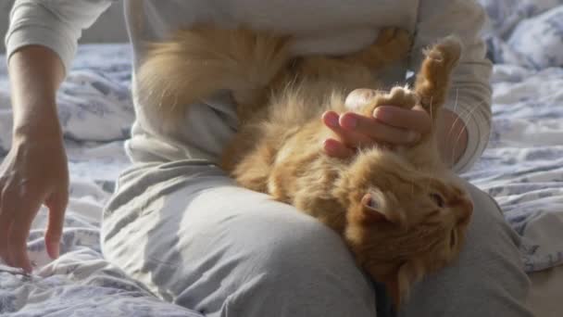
Query: Depth estimate for the ginger cat, please. Measure in cm.
Result: 127
